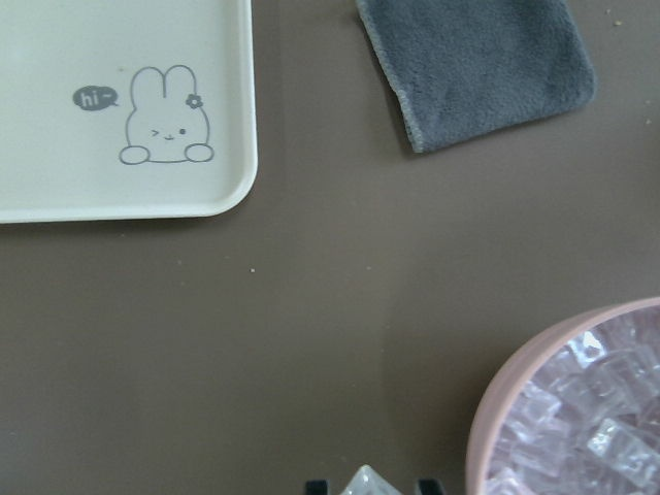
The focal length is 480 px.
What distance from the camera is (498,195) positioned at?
310 millimetres

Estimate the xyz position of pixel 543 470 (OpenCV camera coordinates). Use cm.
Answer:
(10.9, 11.5, 24.3)

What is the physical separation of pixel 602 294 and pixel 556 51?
0.518 ft

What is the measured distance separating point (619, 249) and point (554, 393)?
0.403 ft

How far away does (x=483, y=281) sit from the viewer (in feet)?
1.013

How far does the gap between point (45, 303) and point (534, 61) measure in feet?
1.138

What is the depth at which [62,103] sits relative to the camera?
306 mm

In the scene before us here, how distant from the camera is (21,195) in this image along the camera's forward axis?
305mm

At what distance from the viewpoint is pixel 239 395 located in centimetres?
30.5

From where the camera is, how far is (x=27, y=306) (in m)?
0.305

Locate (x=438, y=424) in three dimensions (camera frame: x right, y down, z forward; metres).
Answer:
(0.069, 0.115, 0.306)

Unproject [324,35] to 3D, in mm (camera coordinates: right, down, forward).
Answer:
(-5, -137, 311)

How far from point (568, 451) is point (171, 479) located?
0.237 metres

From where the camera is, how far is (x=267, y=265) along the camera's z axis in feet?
1.009

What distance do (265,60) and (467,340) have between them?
22.4 cm

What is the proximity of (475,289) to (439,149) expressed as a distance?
0.309 ft

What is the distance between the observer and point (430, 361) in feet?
1.008

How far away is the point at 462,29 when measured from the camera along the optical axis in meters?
0.302
